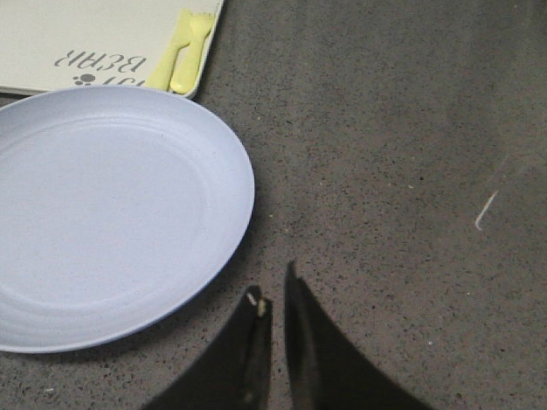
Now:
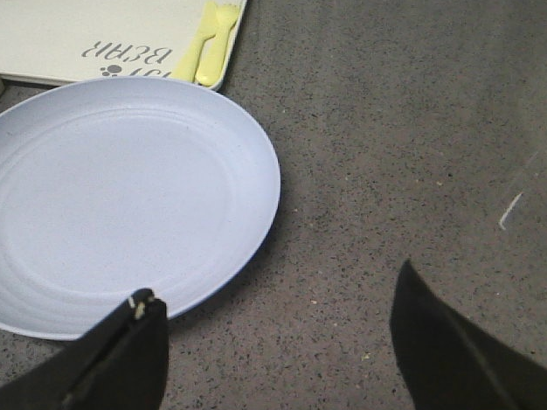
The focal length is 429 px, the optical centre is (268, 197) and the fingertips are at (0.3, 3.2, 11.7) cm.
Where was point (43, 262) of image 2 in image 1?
[14, 275]
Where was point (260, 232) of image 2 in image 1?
[235, 238]
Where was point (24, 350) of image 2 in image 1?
out of view
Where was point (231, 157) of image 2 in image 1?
[206, 165]
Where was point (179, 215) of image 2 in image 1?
[153, 223]
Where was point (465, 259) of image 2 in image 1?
[436, 260]
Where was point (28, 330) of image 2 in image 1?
out of view
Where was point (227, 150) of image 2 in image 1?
[202, 158]
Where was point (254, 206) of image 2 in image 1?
[229, 213]
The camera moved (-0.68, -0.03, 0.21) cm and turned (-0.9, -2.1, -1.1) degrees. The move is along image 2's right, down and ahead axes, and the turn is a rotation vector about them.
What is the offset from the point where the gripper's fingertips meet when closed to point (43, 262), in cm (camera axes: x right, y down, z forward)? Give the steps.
In image 1: (14, 275)
Lens distortion: small
Without the rotation = (14, 275) rotated by (0.9, 2.1, 1.1) degrees = (34, 262)
Parallax in x = 34 - 43 = -9 px, too small to triangulate
Depth by eye: about 28.4 cm
Right of the camera: about -14.7 cm
Down from the camera: about 4.2 cm
From the fingertips = (right, down, depth) - fingertips = (-14.7, 4.2, 28.4) - (0.3, 3.2, 11.7) = (-15.0, 1.0, 16.7) cm
Between the fingers? no
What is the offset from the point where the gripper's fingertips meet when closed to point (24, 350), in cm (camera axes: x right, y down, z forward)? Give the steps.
In image 1: out of view, so can't triangulate
Depth by eye: about 25.1 cm
Right of the camera: about -14.1 cm
Down from the camera: about 8.8 cm
From the fingertips = (right, down, depth) - fingertips = (-14.1, 8.8, 25.1) - (0.3, 3.2, 11.7) = (-14.4, 5.6, 13.4) cm
Between the fingers? no
